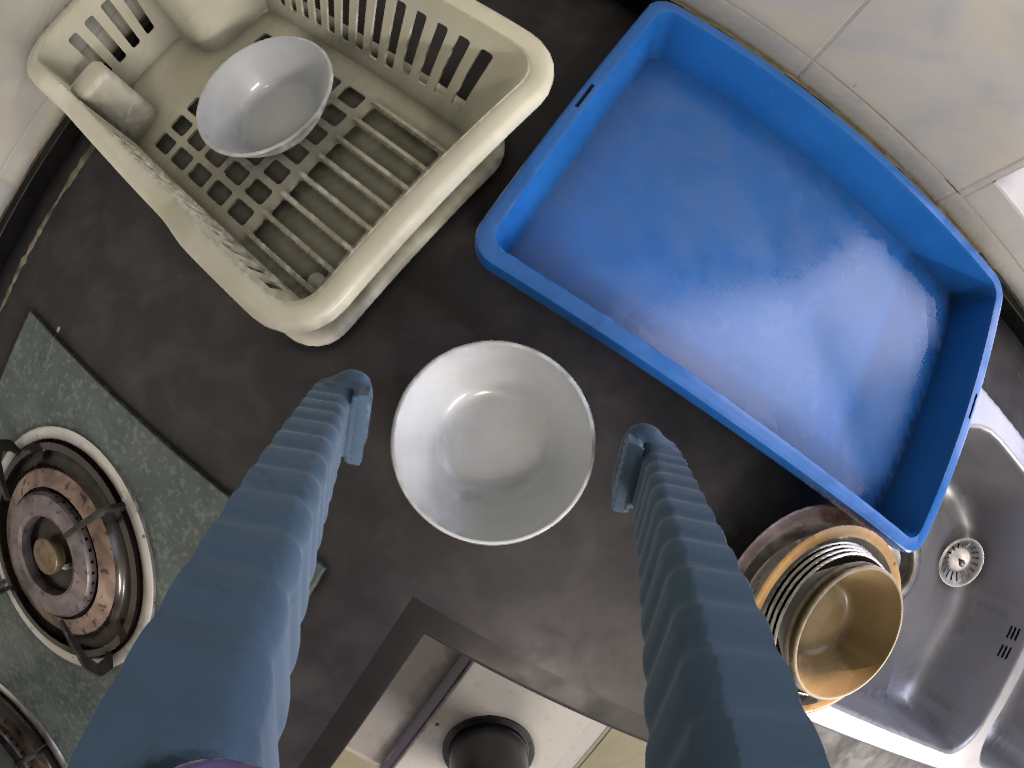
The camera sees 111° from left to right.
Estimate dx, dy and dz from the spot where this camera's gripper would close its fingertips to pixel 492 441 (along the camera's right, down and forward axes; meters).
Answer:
(-0.003, 0.006, 0.044)

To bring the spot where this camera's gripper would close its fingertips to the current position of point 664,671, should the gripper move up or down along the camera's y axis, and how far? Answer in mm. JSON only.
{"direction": "down", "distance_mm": 31}

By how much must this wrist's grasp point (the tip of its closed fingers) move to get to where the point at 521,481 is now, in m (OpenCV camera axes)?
(0.016, 0.032, 0.041)

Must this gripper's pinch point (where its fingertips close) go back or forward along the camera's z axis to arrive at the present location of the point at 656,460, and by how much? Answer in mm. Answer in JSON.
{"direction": "back", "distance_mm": 51}

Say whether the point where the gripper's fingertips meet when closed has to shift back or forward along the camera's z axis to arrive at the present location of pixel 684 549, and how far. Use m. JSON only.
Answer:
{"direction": "back", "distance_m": 0.162}

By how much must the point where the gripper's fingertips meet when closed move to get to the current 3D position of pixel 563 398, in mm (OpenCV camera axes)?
(42, -23, 21)

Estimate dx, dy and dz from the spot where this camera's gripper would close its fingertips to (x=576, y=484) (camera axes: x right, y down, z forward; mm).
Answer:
(48, 28, 8)

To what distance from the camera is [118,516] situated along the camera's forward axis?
0.370 meters

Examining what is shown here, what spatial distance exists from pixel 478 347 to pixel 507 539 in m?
0.114

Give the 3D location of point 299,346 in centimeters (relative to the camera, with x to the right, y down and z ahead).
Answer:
(-17.2, -3.0, 40.6)

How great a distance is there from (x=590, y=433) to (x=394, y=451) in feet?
0.376

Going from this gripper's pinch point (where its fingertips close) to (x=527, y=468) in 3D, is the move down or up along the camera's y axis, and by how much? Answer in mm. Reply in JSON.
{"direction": "down", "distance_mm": 24}

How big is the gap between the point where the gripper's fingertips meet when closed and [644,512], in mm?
111

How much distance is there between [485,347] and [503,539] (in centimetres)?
11.3

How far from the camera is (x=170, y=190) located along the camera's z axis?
0.314 meters

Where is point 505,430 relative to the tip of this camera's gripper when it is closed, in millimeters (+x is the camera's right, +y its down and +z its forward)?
(6, -1, 45)

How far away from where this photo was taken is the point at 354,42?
1.253 feet

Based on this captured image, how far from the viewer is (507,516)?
32.2 centimetres

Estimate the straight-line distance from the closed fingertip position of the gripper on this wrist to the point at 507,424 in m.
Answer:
0.046

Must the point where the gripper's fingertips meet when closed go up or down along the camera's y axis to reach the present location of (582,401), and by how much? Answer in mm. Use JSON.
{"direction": "up", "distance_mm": 21}
